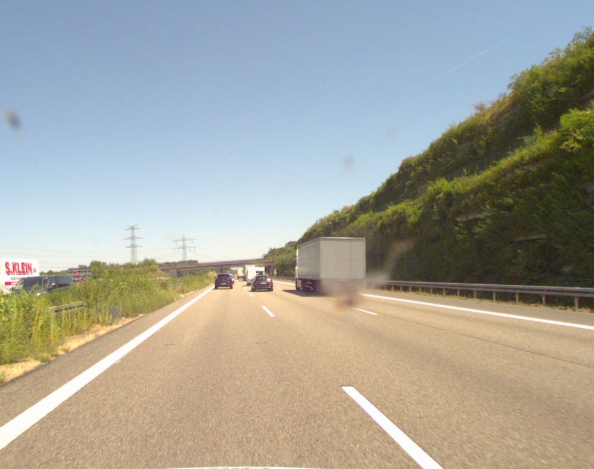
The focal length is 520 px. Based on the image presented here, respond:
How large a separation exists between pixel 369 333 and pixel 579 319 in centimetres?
708

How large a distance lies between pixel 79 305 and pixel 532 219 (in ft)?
78.7

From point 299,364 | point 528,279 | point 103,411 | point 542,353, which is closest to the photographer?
point 103,411

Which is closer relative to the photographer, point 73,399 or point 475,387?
point 73,399

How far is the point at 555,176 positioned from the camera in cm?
2827

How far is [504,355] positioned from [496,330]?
4.09m

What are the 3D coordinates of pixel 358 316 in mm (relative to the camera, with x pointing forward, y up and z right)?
(18564, -2881, 2003)

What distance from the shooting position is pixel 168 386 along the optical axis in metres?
6.83

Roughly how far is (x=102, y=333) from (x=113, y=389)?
24.0 feet

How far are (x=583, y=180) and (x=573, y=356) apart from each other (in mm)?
19150

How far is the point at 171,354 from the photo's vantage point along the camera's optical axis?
968 centimetres

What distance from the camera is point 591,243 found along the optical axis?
24467mm

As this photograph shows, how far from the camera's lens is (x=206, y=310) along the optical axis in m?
22.5

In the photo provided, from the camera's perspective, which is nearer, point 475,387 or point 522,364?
point 475,387

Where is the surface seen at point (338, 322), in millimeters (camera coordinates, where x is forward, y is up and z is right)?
(16477, -2747, 1174)

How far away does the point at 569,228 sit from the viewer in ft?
84.5

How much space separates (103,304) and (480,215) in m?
26.8

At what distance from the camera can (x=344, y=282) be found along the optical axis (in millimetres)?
33033

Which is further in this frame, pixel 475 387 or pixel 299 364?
pixel 299 364

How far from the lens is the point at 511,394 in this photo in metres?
6.60

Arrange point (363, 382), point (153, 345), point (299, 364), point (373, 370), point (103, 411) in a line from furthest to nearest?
point (153, 345)
point (299, 364)
point (373, 370)
point (363, 382)
point (103, 411)

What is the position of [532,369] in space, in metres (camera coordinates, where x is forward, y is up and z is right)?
(8.34, -2.05, 3.48)

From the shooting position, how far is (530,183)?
30.8 metres
